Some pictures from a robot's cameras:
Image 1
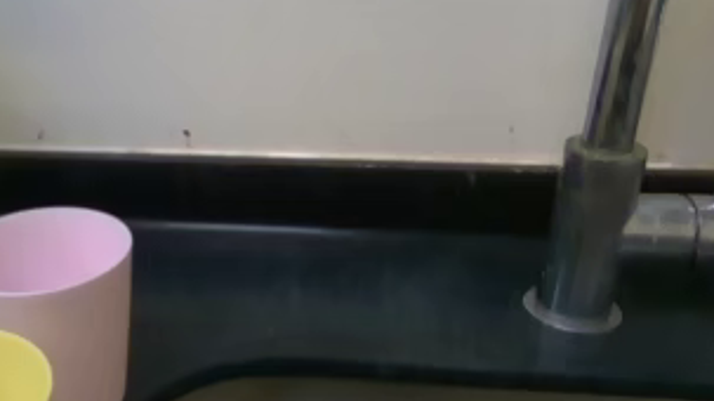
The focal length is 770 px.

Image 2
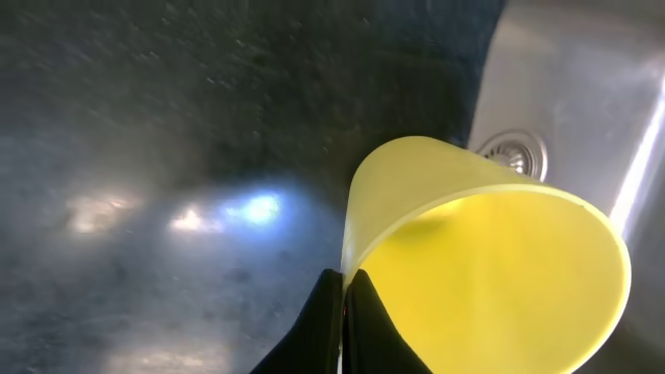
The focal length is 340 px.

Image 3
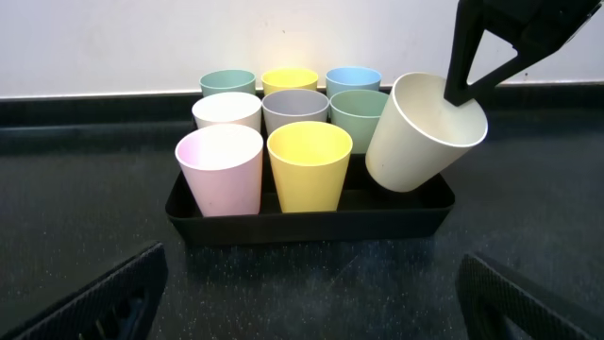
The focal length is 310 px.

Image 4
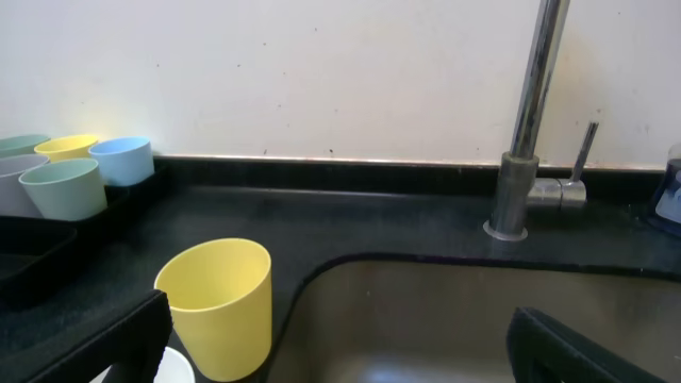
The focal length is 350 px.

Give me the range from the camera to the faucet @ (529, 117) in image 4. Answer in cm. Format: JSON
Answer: {"value_cm": 35.8}
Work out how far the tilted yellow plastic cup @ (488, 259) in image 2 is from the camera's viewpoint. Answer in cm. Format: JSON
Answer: {"value_cm": 14.2}
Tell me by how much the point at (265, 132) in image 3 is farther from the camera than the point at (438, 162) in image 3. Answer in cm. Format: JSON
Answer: {"value_cm": 12.9}
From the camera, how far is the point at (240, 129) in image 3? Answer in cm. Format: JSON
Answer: {"value_cm": 28.8}
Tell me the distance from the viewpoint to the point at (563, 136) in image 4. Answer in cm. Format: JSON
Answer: {"value_cm": 47.2}
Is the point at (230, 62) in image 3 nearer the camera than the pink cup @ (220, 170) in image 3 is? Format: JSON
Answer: {"value": false}
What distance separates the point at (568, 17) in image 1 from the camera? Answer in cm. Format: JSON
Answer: {"value_cm": 49.4}
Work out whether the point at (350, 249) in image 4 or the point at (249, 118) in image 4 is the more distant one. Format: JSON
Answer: {"value": "point at (249, 118) in image 4"}
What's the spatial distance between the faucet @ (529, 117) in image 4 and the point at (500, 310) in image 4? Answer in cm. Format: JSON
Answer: {"value_cm": 21.6}
